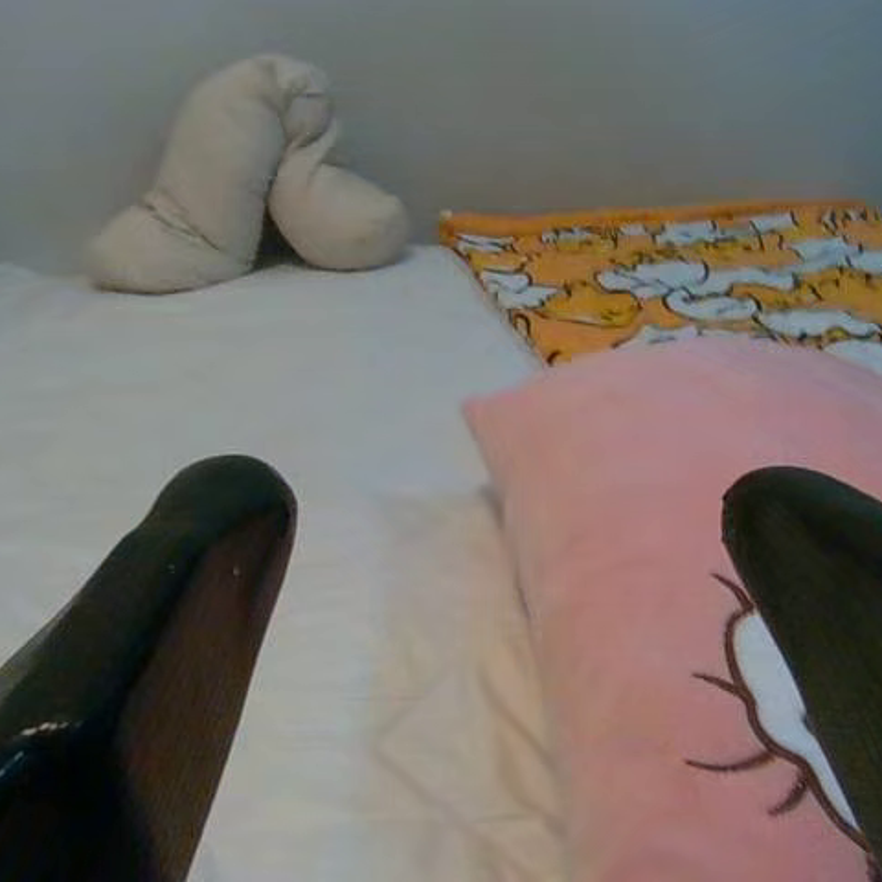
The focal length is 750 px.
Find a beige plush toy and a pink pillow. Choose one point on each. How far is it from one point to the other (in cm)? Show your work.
Beige plush toy: pixel (256, 133), depth ≈ 104.8 cm
Pink pillow: pixel (693, 763), depth ≈ 21.1 cm
Gap across the image ≈ 63.6 cm
Depth gap = 104.8 − 21.1 = 83.7 cm
Distance = √(gap across the image² + depth gap²) = √(63.6² + 83.7²) = 105.1 cm
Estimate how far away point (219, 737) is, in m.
0.080
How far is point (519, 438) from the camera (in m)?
0.422
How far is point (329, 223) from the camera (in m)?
1.082
